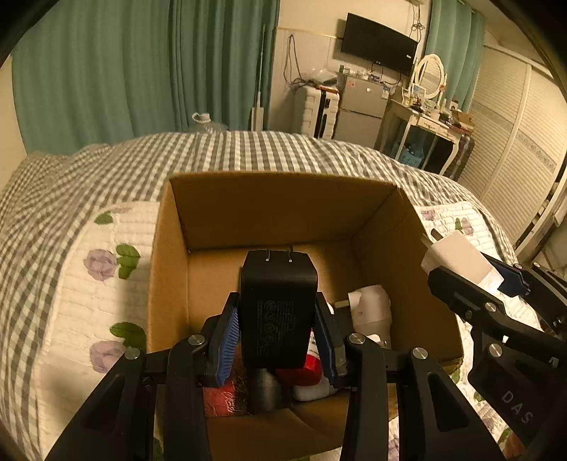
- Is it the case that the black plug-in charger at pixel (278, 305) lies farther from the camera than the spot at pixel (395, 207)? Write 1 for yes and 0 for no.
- 0
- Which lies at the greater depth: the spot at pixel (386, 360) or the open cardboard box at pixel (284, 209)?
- The open cardboard box at pixel (284, 209) lies farther out.
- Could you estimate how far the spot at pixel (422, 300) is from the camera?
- 16.2 cm.
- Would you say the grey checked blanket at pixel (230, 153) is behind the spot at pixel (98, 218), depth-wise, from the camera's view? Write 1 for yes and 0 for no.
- 1
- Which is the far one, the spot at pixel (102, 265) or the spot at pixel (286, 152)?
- That would be the spot at pixel (286, 152).
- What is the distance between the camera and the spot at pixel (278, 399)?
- Looks like 14.1 cm.
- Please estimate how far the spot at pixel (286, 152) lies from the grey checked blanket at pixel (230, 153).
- Straight line: 9.5 cm.
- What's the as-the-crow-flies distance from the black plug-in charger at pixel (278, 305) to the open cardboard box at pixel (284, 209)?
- The distance is about 11.6 cm.
